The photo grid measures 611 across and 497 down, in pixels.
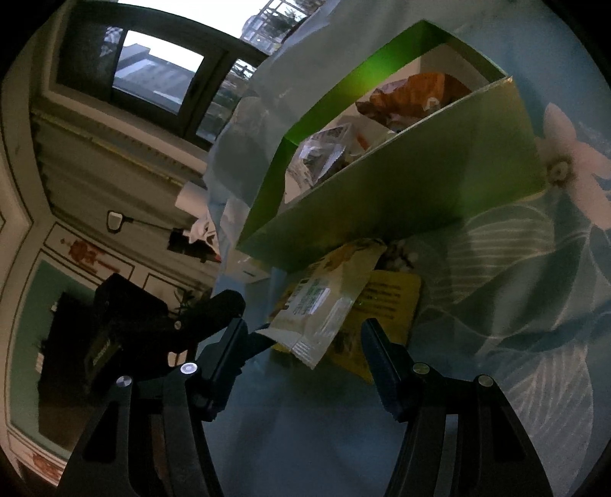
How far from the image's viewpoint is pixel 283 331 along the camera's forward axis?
0.476 ft

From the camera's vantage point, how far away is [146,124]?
101.9 centimetres

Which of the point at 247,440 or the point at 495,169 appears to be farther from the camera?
the point at 247,440

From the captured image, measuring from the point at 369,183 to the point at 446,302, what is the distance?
76 mm

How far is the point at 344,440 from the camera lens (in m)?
0.112

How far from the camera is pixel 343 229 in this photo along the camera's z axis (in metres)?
0.162

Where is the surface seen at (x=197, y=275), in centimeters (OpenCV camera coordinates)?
(-107.8, 15.0, 222.1)

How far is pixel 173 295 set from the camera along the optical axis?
218.8 cm

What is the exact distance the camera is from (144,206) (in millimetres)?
1392

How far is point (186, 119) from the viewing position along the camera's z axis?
3.477ft

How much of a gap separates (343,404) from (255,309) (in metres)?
0.202

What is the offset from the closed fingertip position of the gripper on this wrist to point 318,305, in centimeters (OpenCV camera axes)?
(0.8, -1.0, 1.0)

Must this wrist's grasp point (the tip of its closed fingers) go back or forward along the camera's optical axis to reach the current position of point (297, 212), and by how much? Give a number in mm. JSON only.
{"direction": "forward", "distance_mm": 28}

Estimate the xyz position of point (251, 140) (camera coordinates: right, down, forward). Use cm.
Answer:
(-13.0, -29.9, 52.3)

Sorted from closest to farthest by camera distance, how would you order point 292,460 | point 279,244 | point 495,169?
point 495,169
point 292,460
point 279,244

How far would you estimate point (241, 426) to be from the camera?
20.9cm

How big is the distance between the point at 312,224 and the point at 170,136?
4.723ft

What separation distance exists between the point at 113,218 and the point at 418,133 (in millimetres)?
1566

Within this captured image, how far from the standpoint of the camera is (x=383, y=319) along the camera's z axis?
0.417 ft

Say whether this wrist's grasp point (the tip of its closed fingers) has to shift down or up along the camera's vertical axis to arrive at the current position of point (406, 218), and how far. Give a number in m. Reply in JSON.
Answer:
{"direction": "up", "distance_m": 0.062}

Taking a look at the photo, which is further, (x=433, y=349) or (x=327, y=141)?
(x=327, y=141)

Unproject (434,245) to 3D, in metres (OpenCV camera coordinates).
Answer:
(0.080, -0.009, 0.127)

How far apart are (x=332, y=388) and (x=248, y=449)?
0.134m

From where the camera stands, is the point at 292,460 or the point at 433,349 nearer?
the point at 433,349

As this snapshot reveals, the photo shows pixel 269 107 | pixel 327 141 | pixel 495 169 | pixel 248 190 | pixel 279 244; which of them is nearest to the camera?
pixel 495 169

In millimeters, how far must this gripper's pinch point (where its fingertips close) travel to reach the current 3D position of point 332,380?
53

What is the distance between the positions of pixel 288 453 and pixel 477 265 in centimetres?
18.5
